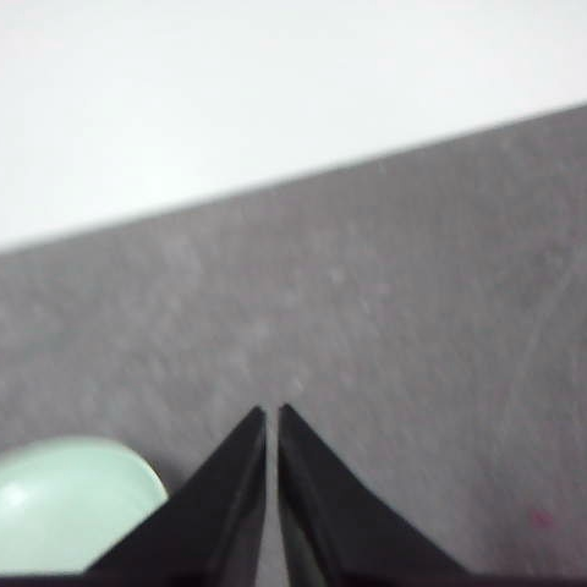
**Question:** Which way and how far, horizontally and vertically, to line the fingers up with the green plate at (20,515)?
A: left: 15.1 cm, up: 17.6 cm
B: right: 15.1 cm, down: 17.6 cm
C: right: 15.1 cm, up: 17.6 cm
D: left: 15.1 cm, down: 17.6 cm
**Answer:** D: left: 15.1 cm, down: 17.6 cm

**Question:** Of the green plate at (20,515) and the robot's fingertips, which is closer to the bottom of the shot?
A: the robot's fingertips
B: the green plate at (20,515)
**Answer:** B: the green plate at (20,515)

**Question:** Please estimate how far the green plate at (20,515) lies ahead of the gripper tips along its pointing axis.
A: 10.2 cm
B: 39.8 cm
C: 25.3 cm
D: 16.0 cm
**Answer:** D: 16.0 cm

